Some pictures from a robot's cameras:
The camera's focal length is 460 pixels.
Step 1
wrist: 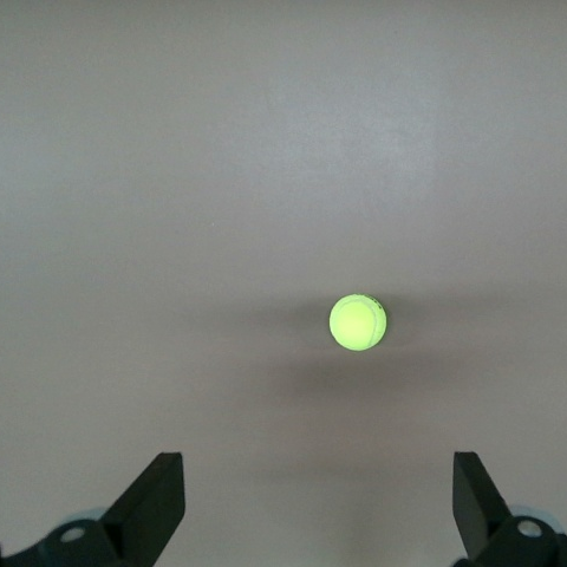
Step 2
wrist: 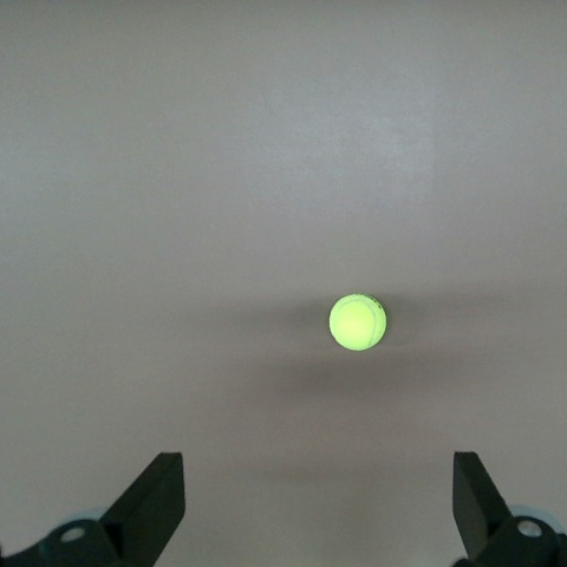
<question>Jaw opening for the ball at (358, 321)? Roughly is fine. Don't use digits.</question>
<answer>Six centimetres</answer>
